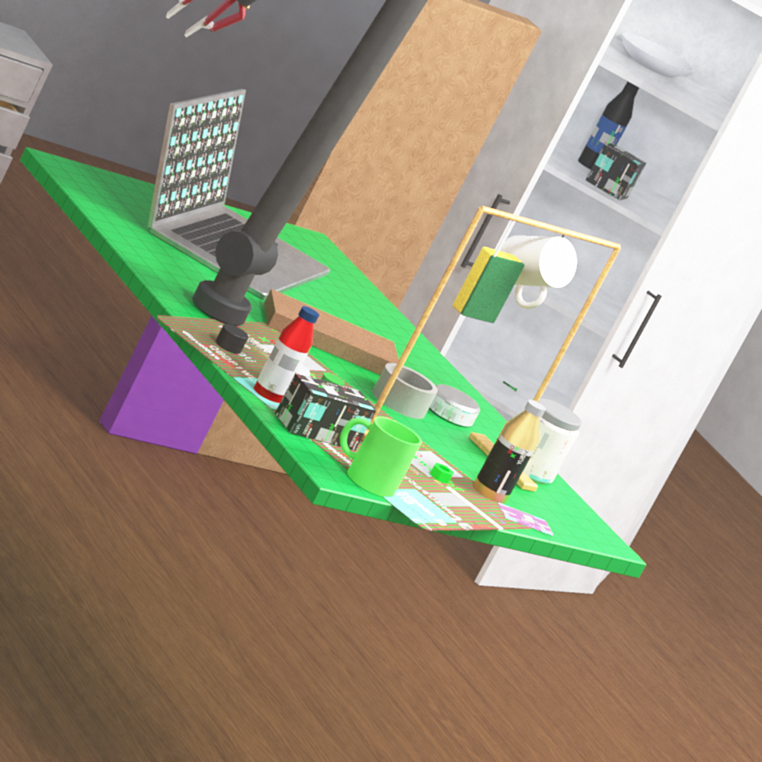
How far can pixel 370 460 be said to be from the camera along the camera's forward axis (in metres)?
4.817

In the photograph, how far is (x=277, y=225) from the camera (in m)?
5.187

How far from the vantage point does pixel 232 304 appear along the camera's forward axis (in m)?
5.215

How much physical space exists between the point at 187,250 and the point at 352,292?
38.9 centimetres

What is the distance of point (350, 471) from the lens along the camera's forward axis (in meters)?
4.846

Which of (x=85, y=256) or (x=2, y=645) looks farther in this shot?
(x=85, y=256)

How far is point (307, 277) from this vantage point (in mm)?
5639

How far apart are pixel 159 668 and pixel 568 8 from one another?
1799mm

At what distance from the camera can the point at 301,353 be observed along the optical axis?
195.51 inches

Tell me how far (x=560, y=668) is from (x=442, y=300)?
819 millimetres

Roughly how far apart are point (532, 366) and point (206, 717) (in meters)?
1.984

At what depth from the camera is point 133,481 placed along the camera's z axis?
6.354 meters

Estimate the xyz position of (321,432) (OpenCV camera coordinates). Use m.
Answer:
(-0.089, 0.077, 4.918)

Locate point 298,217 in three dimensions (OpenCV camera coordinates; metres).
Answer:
(-0.164, -0.324, 6.477)

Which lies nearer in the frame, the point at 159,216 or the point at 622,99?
the point at 159,216

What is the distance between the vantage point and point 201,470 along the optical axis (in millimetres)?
6586
